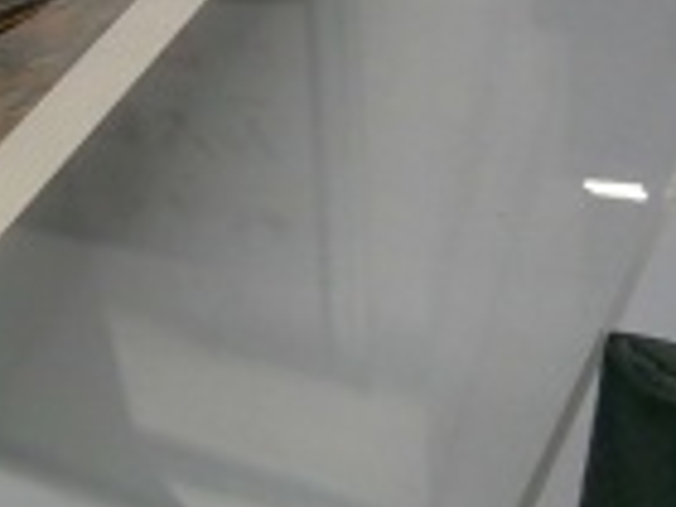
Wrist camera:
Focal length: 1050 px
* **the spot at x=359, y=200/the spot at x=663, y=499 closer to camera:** The spot at x=663, y=499.
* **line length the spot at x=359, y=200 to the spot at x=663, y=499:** 10 cm.
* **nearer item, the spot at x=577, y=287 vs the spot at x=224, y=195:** The spot at x=577, y=287.
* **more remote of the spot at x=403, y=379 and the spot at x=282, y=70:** The spot at x=282, y=70.
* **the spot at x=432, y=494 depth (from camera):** 15 cm.
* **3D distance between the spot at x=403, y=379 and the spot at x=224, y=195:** 5 cm.
